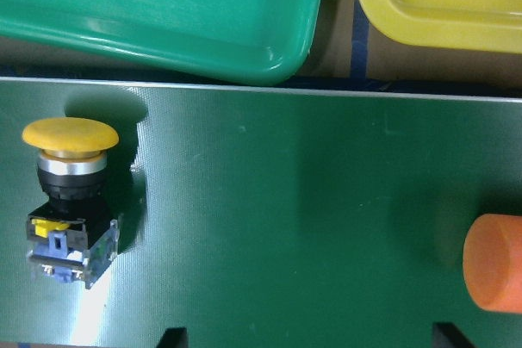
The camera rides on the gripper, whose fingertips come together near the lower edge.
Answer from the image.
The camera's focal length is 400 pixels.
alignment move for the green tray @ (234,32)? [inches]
left by 1.5 / up by 5.7
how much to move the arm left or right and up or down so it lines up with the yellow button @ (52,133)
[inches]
left by 4.4 / up by 3.1
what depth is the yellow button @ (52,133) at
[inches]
7.0
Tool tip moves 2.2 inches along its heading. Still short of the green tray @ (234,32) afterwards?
yes
